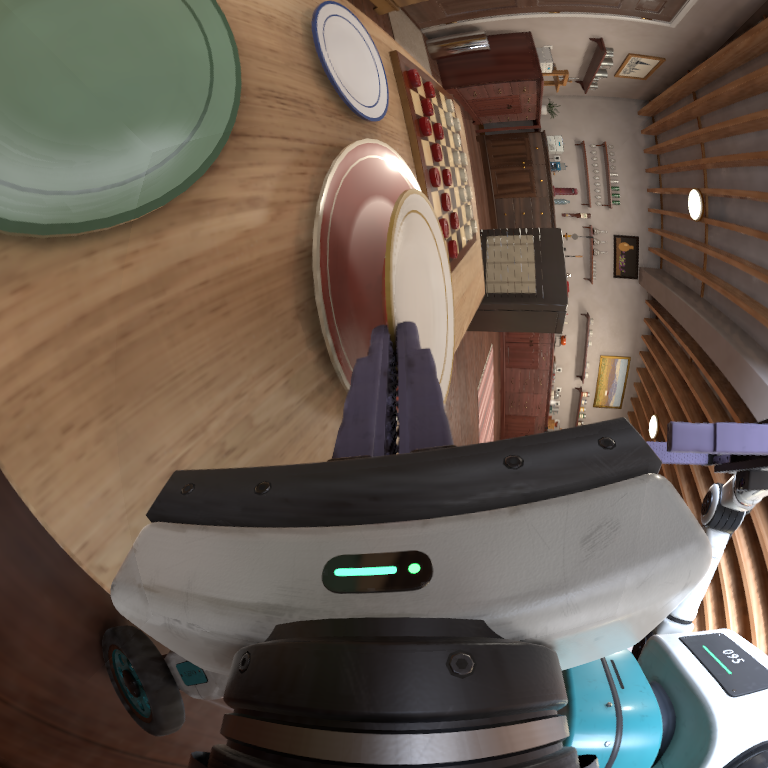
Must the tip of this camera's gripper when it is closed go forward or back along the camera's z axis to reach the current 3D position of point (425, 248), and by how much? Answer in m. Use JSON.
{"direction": "forward", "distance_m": 0.076}

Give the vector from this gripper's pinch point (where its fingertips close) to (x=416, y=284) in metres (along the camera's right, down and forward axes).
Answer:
(0.018, -0.053, 0.057)

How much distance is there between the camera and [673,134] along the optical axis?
88.12 inches

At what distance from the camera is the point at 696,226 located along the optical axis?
236.3 centimetres

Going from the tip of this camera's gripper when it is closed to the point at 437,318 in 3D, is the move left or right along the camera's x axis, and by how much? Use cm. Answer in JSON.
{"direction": "right", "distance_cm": 4.3}

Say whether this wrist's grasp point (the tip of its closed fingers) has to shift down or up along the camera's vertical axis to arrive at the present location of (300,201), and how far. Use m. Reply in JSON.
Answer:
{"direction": "up", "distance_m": 0.101}

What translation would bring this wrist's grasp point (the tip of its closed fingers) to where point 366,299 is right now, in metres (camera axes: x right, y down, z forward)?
(-0.023, -0.047, 0.082)

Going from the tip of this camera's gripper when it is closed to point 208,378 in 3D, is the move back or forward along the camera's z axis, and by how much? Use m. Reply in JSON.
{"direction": "back", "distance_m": 0.048}

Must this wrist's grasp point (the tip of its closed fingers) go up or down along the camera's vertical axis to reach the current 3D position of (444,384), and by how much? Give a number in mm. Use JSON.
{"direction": "down", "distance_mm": 26}

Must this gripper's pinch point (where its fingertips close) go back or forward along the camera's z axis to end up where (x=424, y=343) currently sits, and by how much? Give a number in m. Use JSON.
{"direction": "forward", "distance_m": 0.078}

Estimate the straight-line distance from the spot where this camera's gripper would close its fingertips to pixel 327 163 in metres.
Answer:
0.160

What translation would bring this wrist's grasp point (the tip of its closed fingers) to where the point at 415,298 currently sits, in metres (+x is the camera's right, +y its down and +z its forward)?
(0.017, -0.041, 0.054)

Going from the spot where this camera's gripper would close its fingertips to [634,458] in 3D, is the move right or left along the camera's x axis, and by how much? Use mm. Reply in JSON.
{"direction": "right", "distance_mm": 48}

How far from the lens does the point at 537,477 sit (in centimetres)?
6.5

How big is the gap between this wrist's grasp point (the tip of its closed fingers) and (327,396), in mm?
80

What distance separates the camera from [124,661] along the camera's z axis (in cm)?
31.1

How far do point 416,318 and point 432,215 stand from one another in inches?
3.85

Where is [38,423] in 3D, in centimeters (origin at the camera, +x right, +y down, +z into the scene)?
(-12.7, 1.5, 7.9)

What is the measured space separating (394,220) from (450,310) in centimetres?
16.8
